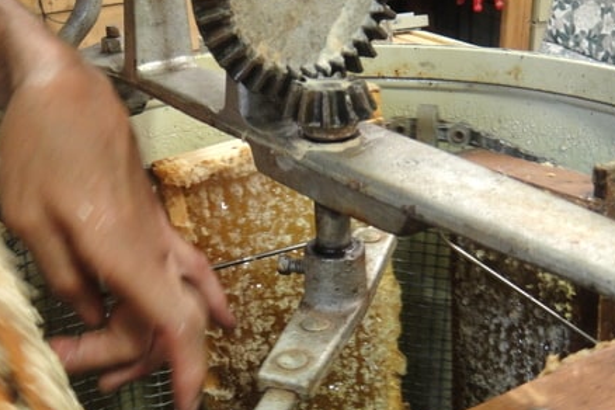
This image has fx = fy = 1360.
**What's the grasp width for the metal bracket at (x=326, y=312)? A rough figure will do.**
~3 cm.

**Give the depth of the metal bracket at (x=326, y=312) relative to the camera. A rough figure will do.**
~77 cm.

